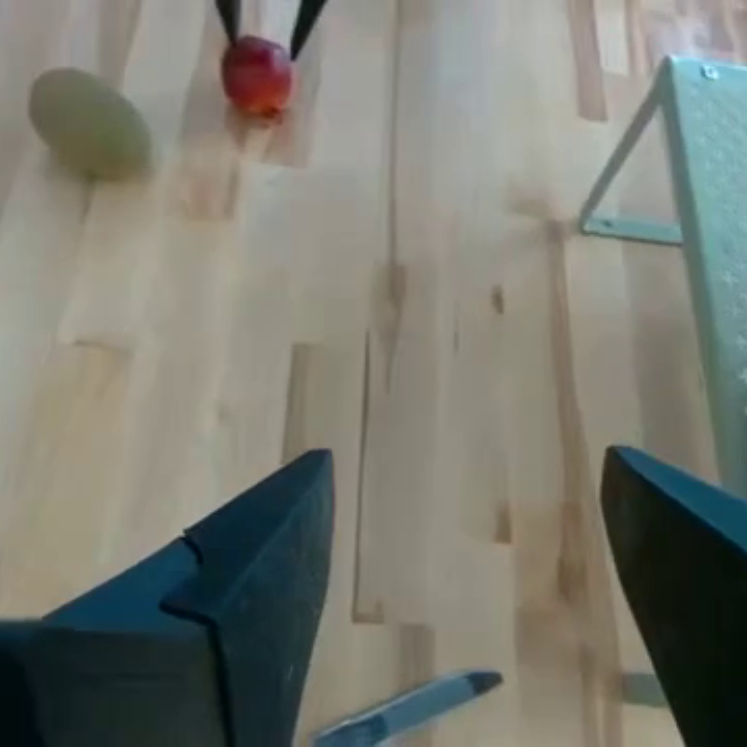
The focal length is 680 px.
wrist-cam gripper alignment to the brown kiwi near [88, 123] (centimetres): left 20.2, then up 5.3
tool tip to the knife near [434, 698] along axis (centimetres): 16.4
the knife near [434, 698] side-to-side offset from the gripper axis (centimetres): left 0.4
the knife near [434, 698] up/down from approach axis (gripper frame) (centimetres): down 21.8
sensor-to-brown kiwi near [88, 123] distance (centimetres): 38.6
